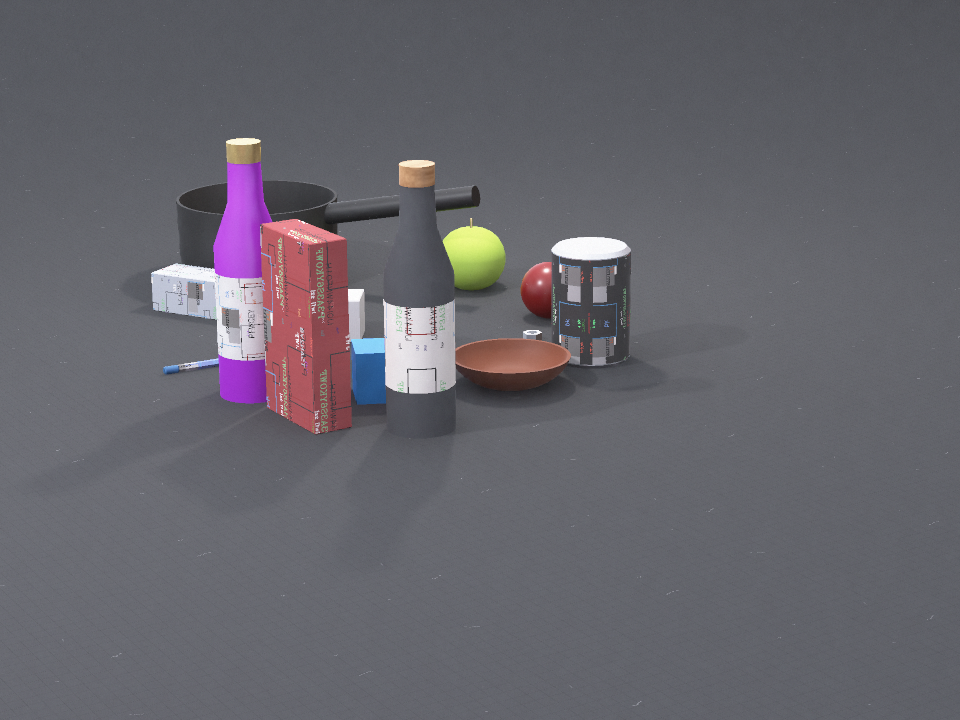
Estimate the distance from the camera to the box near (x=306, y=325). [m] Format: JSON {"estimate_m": 1.9}
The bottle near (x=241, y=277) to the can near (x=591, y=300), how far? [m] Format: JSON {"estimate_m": 0.3}
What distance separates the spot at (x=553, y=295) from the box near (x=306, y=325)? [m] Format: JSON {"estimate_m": 0.3}
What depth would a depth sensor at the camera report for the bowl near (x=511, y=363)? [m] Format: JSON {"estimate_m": 2.1}
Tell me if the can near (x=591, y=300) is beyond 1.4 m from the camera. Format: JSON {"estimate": true}
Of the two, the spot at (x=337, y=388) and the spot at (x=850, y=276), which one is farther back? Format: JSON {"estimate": "spot at (x=850, y=276)"}
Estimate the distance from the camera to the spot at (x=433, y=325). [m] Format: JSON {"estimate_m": 1.9}
